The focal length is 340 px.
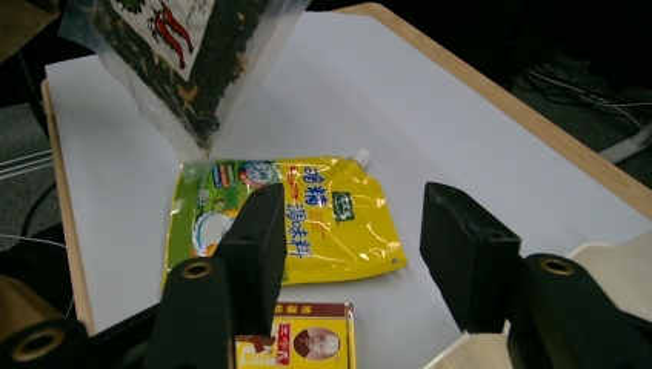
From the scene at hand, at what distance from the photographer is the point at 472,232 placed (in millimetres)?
72

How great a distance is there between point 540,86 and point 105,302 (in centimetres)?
198.9

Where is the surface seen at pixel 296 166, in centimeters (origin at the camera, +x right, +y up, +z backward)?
(-3.1, 1.8, -34.9)

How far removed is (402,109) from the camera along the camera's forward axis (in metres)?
0.440

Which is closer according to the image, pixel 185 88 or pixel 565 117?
pixel 185 88

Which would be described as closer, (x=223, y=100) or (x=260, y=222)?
(x=260, y=222)

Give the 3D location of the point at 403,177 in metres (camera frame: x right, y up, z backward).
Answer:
(0.086, 0.008, -0.367)

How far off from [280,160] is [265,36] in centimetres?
16.6

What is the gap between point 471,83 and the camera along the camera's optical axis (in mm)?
506

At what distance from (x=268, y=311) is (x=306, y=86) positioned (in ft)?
1.370

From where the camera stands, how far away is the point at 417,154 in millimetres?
391

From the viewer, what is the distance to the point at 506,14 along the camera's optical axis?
138.9 centimetres

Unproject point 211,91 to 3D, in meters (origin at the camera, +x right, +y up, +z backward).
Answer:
(-0.082, 0.067, -0.241)

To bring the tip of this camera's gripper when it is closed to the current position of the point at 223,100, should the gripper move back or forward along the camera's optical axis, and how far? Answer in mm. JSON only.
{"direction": "forward", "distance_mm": 126}

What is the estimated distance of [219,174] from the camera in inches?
12.92

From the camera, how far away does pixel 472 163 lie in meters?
0.387

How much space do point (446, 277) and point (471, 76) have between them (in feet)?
1.712

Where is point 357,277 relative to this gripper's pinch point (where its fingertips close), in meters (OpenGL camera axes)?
(0.018, -0.071, -0.168)

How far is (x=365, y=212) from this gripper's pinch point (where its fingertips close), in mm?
215

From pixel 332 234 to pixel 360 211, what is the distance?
0.038 m

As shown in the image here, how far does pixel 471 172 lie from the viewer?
37.8 cm

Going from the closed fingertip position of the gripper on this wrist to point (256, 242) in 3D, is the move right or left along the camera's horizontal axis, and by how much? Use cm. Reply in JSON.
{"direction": "left", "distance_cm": 2.3}

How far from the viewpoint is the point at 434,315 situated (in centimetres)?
27.6

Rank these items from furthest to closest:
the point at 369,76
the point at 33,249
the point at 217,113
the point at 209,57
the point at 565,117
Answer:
the point at 565,117 → the point at 369,76 → the point at 33,249 → the point at 217,113 → the point at 209,57

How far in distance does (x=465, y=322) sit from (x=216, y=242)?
0.800ft

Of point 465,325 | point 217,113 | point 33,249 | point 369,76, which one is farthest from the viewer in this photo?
point 369,76
